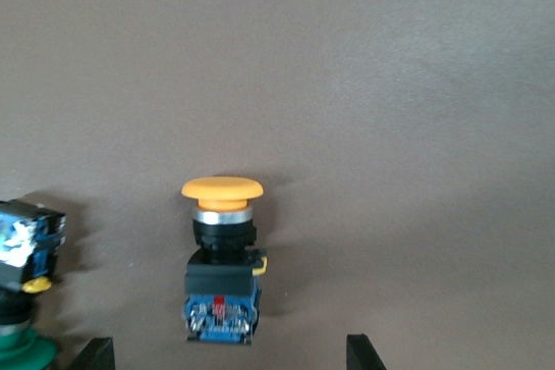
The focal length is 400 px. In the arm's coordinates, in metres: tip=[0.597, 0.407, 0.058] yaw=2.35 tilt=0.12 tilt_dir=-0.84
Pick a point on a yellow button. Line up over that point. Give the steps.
Yellow button: pixel (221, 193)
Spot straight below the gripper: (240, 318)
Offset right in the picture ≈ -0.007 m
Offset up in the picture ≈ 0.061 m
Picture right, in the arm's axes = (cos(yaw), sin(yaw)) = (cos(2.35), sin(2.35)) = (-0.703, 0.711)
Picture up, in the arm's axes = (-sin(yaw), cos(yaw)) = (-0.711, -0.703)
Move = offset right × picture right + offset up × picture up = -0.007 × (-0.703, 0.711) + 0.061 × (-0.711, -0.703) = (-0.038, -0.048) m
Target = tip + move = (0.597, 0.407) + (-0.038, -0.048) = (0.559, 0.359) m
Distance to move = √((-0.038)² + (-0.048)²) = 0.061 m
Lined up to begin with (within 0.02 m)? 0.061 ≥ 0.02, so no
